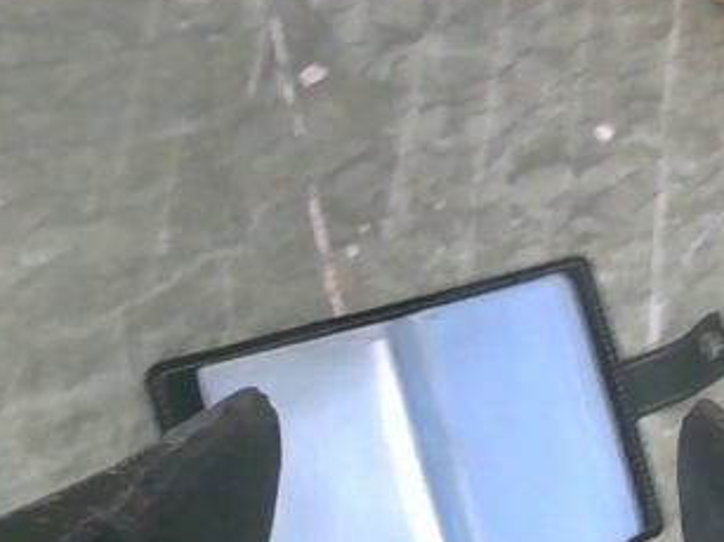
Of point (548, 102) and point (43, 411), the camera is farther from point (548, 102).
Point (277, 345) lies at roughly 31.9 centimeters from the camera.
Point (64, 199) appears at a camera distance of 31.4 centimeters.
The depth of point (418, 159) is 35.2 centimeters.
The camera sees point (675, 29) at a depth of 39.8 centimeters.
